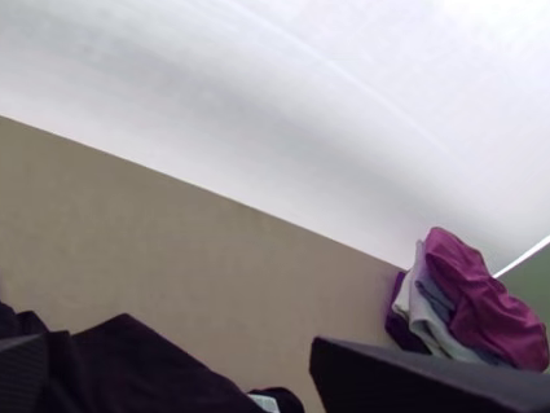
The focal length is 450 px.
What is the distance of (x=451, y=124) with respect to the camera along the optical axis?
0.66 metres

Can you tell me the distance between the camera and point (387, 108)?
0.61 m

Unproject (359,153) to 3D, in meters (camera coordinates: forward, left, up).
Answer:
(0.670, -0.129, 0.080)

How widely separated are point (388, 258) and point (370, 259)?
0.596 feet

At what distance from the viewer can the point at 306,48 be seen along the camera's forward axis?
510 mm

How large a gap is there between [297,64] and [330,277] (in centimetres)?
30.5

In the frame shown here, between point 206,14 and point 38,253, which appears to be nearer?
point 38,253

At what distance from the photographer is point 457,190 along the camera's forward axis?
805 millimetres

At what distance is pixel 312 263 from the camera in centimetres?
63.7

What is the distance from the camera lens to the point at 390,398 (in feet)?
0.24

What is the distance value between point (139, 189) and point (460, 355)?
0.53m

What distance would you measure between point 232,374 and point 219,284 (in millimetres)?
106

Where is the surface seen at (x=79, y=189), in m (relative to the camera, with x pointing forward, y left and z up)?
(0.435, 0.203, 0.019)

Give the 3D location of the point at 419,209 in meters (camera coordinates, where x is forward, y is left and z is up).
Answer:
(0.824, -0.279, -0.002)

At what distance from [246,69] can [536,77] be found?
0.47 meters

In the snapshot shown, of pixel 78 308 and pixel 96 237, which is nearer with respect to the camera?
pixel 78 308

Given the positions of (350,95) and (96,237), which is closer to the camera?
(96,237)

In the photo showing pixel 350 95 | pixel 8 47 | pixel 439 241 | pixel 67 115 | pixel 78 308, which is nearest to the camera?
pixel 78 308

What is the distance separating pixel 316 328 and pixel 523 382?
0.52 meters

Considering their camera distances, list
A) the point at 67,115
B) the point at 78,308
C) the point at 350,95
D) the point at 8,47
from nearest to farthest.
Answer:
the point at 78,308, the point at 8,47, the point at 67,115, the point at 350,95

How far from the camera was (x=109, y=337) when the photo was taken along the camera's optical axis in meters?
0.35

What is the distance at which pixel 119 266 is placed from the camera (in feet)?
1.36

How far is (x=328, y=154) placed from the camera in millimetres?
658
